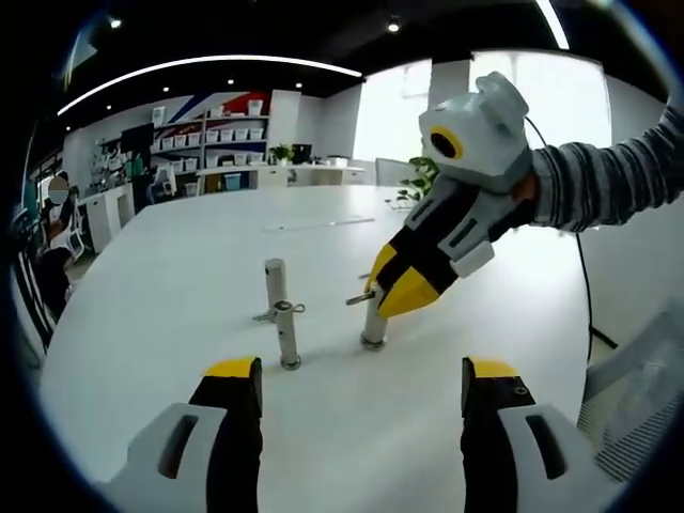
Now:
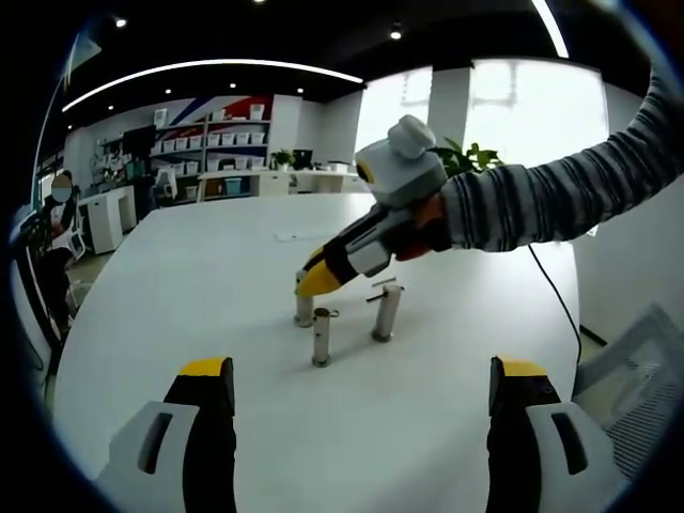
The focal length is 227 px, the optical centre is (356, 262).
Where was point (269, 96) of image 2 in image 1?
[268, 92]
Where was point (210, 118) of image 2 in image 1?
[208, 114]
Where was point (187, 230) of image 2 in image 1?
[177, 225]
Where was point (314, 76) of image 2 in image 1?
[313, 71]
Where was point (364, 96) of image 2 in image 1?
[364, 90]
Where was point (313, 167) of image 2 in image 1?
[313, 161]
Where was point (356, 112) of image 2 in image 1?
[355, 106]
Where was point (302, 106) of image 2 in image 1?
[301, 101]
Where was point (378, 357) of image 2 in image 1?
[366, 363]
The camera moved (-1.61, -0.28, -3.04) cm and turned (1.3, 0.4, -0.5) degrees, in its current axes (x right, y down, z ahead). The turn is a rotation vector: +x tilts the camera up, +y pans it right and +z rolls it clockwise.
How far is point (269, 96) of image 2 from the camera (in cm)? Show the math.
Match in image 1: (268, 92)
Lens distortion: too large to triangulate
Depth ~ 409.6 cm
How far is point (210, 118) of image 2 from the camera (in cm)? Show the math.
Match in image 1: (208, 114)
Lens distortion: too large to triangulate
Depth ~ 345.0 cm
